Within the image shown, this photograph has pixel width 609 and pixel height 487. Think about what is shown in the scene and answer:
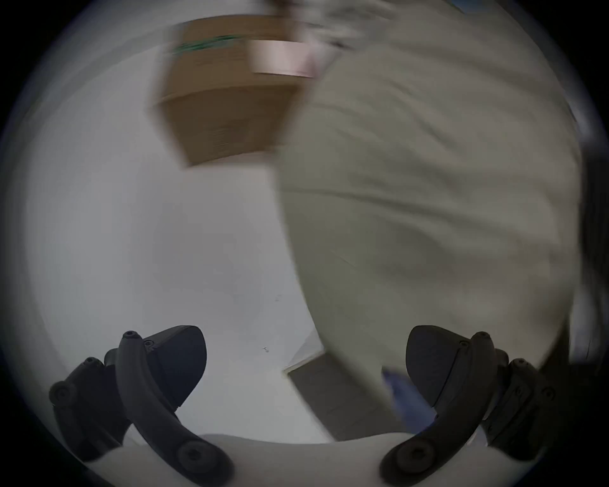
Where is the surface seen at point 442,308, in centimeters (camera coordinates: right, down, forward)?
(27.5, 12.9, 27.6)

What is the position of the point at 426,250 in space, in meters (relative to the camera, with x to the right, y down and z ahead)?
(0.218, 0.012, 0.275)

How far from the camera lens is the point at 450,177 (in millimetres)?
192

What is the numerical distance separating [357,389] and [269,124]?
147.1 centimetres

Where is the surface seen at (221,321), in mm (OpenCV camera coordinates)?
(-499, 468, 953)

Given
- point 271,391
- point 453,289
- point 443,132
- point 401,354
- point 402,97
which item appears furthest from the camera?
point 271,391

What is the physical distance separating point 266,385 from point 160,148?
69.90 inches

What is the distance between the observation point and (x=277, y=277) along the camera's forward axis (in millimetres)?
1100

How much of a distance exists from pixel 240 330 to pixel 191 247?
582 millimetres

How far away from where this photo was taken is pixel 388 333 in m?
0.475

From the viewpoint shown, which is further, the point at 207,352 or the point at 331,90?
the point at 207,352

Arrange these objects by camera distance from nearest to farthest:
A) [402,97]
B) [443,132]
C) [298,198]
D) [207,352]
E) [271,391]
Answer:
[443,132], [402,97], [298,198], [207,352], [271,391]

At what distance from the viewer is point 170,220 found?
83.0 centimetres

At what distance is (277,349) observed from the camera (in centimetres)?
110.0

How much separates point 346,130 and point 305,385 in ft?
4.611

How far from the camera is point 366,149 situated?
31.0cm

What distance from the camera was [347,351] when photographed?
2.969 ft

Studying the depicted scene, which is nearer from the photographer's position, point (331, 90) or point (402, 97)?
point (402, 97)

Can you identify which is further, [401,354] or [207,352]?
[207,352]

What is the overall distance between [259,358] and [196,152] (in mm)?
1260

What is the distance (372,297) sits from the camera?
0.478 metres

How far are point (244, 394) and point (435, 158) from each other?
1.599 m

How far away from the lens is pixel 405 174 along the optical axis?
0.259 m
